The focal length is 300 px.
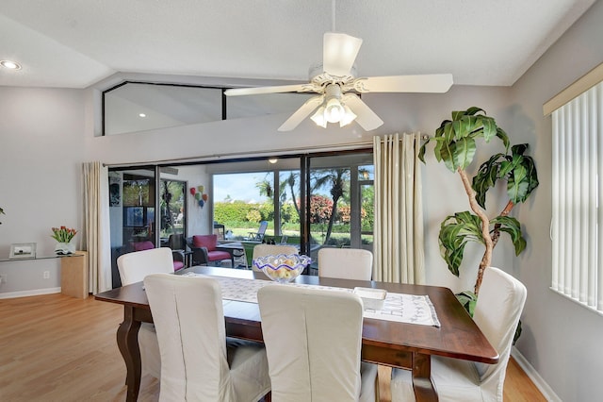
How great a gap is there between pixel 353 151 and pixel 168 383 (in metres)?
2.65

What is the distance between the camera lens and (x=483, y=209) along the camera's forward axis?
109 inches

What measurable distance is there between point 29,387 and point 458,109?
428 centimetres

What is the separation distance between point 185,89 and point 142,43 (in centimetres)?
122

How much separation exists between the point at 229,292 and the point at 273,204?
7.77ft

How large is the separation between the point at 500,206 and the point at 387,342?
85.2 inches

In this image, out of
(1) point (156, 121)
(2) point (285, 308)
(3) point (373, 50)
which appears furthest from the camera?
(1) point (156, 121)

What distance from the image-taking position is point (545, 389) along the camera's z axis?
6.89 ft

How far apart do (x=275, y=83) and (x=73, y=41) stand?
2.16 metres

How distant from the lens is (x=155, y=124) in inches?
173

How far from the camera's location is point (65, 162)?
4723 mm

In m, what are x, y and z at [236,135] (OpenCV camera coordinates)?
(-0.83, -0.84, 3.82)

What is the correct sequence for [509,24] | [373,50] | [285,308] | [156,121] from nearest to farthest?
[285,308], [509,24], [373,50], [156,121]

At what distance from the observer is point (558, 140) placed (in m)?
2.04

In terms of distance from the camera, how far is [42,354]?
8.95 ft

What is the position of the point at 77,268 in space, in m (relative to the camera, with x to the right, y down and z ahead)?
(-3.37, 1.01, 4.49)

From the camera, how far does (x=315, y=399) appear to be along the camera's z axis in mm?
1371

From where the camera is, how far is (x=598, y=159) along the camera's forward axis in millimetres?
1669

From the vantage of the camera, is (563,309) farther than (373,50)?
No

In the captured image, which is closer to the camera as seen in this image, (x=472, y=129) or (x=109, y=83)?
(x=472, y=129)

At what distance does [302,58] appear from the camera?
9.02 feet

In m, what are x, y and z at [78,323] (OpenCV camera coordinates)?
(-2.60, 1.42, 3.48)

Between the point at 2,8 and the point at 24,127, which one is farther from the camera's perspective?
the point at 24,127
